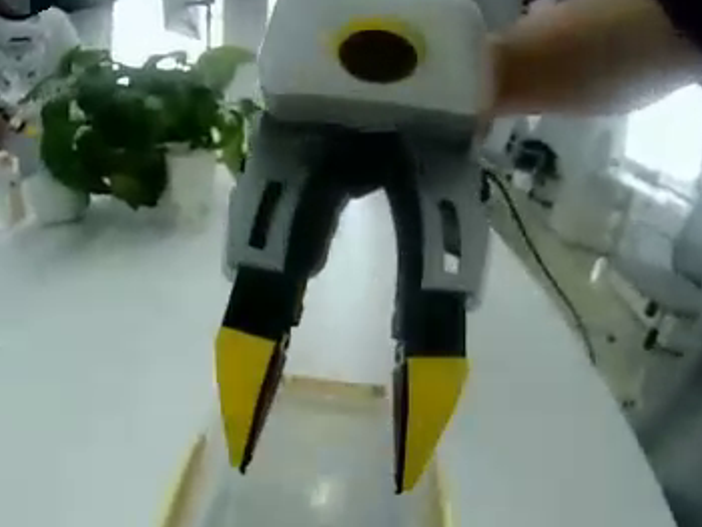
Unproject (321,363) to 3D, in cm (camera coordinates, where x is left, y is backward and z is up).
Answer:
(2.4, -34.5, -8.3)

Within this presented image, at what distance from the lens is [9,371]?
0.28 meters

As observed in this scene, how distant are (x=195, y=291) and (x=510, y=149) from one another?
4163mm

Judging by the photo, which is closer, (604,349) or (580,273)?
(604,349)

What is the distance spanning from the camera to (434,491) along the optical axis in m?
0.23

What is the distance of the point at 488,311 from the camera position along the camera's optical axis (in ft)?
1.53

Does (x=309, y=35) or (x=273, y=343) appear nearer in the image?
(x=309, y=35)

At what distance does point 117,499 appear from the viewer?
195 mm

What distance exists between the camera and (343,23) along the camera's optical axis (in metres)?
0.12

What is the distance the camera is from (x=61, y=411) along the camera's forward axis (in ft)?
0.82

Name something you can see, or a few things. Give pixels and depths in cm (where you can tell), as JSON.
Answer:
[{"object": "standing person", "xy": [15, 51], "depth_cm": 93.6}, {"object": "potted plant", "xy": [125, 121], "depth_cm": 49.1}, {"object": "yellow latch", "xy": [181, 483]}]

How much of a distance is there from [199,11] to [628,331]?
108.53 inches

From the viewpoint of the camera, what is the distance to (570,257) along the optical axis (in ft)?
9.44

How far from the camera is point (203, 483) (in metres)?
0.22

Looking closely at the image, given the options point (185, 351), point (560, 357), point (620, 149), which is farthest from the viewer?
point (620, 149)

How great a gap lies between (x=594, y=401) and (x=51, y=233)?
2.566 feet

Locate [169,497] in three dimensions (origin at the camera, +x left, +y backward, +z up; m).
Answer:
(0.104, -0.202, -0.133)

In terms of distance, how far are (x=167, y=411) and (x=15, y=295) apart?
12.07 inches
